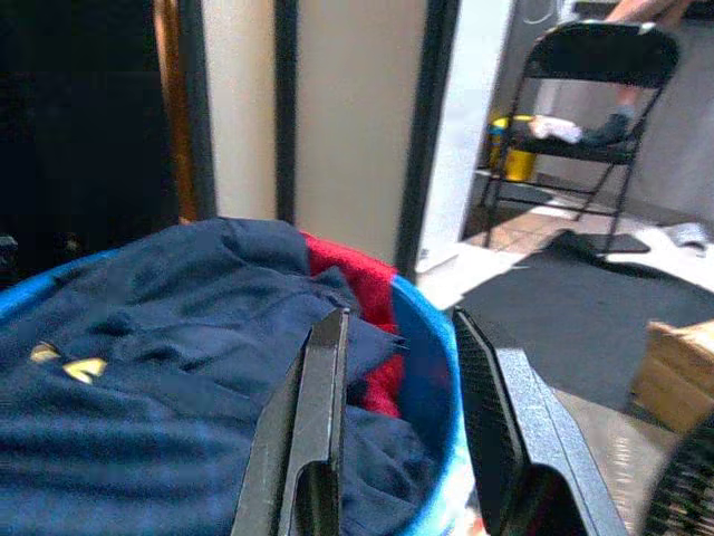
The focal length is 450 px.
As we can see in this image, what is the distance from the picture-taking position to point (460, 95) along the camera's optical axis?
108.3 centimetres

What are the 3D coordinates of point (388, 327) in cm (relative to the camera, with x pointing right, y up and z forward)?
(2.4, -4.9, 33.7)

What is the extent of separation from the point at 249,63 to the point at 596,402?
99.9cm

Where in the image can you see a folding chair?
(590,102)

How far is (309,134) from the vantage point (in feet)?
3.28

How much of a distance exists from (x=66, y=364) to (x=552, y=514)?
0.668ft

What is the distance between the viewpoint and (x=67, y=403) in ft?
0.54

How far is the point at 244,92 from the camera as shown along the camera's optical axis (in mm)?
856

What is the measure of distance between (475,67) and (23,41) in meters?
0.99

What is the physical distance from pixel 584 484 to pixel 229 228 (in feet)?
1.02

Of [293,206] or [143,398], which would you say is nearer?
[143,398]

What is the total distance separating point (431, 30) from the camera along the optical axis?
37.58 inches

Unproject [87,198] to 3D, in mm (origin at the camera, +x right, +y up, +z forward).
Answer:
(-213, 50, 359)

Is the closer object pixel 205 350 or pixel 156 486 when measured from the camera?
pixel 156 486

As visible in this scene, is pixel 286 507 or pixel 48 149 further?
pixel 48 149

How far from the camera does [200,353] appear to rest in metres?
0.22

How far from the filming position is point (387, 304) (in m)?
0.34

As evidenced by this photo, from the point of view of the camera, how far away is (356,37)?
36.66 inches
